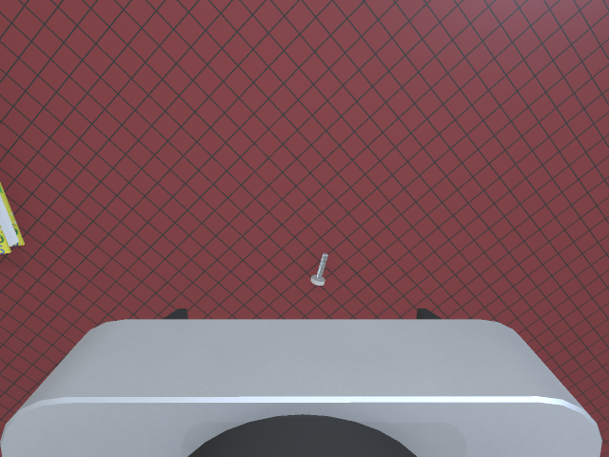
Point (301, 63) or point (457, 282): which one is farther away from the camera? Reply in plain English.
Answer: Point (457, 282), by depth.
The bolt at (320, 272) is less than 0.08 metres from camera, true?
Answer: no
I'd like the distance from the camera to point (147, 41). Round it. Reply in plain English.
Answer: Estimated at 0.16 metres.
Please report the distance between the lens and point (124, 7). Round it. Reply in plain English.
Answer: About 0.16 metres from the camera.
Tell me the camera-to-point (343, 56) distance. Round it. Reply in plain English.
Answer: Close to 0.16 metres.
